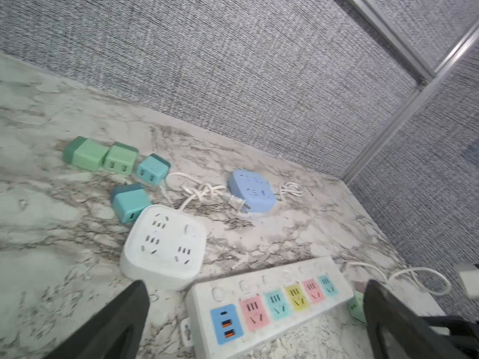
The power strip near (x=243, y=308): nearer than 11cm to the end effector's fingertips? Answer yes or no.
no
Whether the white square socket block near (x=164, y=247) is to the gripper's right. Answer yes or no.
no
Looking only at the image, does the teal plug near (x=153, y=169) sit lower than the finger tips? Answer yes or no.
no
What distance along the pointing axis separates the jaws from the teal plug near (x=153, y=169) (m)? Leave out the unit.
0.27
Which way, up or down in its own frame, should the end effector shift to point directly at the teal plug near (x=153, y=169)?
down
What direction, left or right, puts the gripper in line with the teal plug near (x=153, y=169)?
left
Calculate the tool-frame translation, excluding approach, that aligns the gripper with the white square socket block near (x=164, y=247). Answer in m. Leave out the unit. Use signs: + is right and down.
[-0.11, 0.12]
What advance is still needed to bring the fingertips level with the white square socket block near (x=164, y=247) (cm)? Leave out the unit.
14
